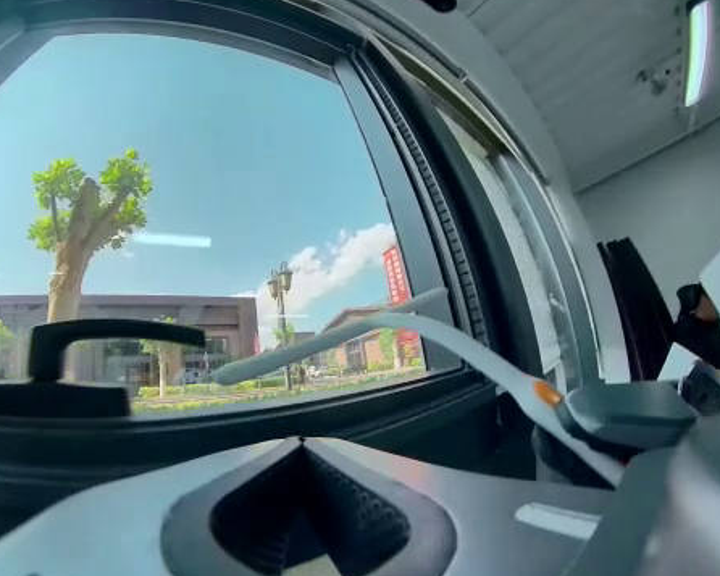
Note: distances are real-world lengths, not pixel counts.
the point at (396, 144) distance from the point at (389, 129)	1.4in
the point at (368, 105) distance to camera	16.5in
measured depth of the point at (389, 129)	15.5in
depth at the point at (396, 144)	15.2in
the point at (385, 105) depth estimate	15.9in
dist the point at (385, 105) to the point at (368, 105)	1.3in
